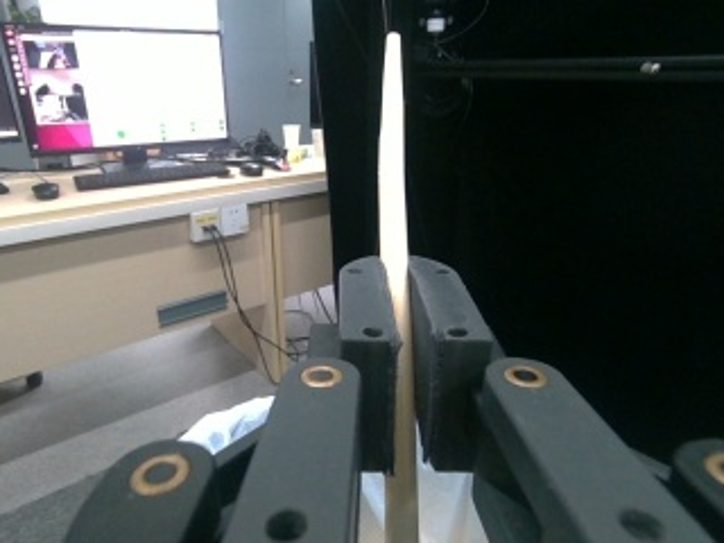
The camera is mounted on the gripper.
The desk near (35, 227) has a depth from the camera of 109.6 cm.
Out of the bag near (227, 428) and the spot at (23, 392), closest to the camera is the bag near (227, 428).
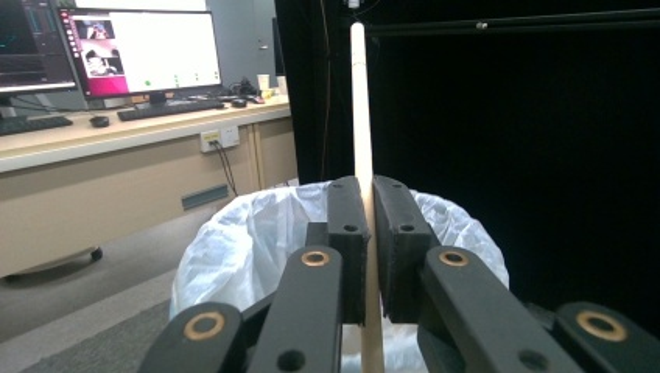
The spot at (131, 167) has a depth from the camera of 127.6 cm.
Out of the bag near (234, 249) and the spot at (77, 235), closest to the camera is the bag near (234, 249).
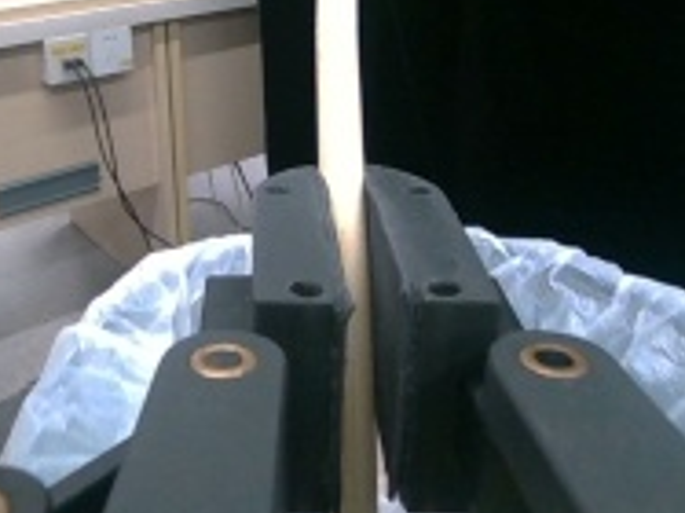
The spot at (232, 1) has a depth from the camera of 154.0 cm.
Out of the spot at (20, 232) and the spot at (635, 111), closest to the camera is the spot at (635, 111).
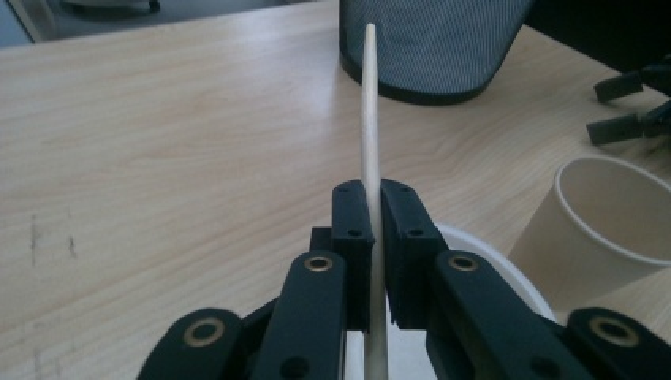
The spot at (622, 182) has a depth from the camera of 20.9 cm.
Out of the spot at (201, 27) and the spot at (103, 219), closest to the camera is the spot at (103, 219).
